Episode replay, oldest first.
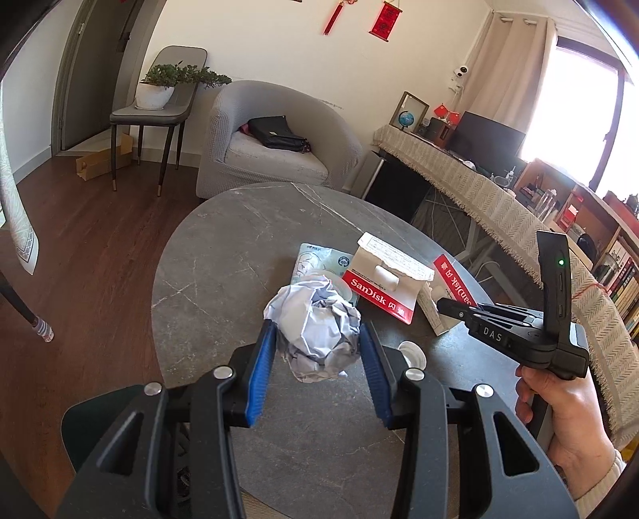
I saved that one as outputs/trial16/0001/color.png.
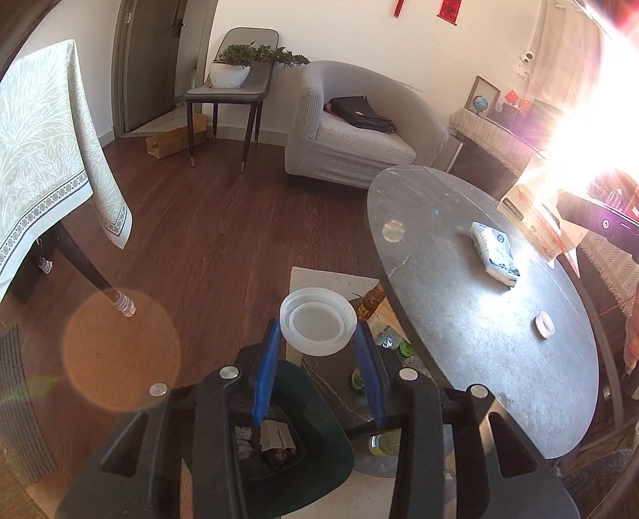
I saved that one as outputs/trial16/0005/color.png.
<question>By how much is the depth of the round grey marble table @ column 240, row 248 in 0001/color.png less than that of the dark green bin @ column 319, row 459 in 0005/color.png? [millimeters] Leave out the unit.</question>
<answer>160</answer>
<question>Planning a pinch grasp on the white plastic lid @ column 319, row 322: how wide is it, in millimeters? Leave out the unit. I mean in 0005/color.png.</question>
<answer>40</answer>
